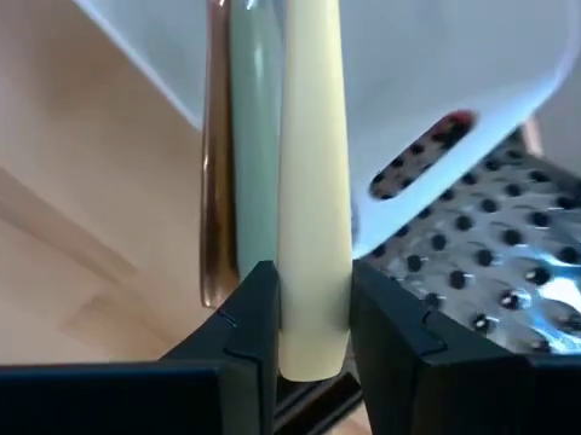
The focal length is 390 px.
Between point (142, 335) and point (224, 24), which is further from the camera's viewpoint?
point (142, 335)

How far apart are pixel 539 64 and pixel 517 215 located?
0.07 meters

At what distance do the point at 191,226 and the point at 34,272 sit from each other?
3.27 inches

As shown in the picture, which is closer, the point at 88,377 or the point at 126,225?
the point at 88,377

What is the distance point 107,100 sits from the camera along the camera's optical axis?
0.588 ft

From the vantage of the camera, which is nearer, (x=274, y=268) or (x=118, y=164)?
(x=274, y=268)

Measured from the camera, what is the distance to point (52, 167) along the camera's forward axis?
182 millimetres

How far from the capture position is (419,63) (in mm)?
213

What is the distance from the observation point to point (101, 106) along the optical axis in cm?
17.9

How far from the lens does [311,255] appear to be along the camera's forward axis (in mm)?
96

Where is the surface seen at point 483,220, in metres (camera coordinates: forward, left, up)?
(0.158, -0.077, -0.001)

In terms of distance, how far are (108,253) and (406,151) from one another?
0.532 feet

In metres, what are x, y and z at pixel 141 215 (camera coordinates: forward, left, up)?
(0.208, 0.080, 0.001)

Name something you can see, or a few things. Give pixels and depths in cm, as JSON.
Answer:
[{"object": "white tub", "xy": [404, 110], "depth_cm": 20.3}, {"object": "cream handle", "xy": [314, 195], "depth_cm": 9.6}]

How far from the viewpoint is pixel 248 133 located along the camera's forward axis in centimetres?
13.7

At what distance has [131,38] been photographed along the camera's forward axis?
172mm

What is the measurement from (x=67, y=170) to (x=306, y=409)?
0.799 ft

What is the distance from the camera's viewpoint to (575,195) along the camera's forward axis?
150 mm
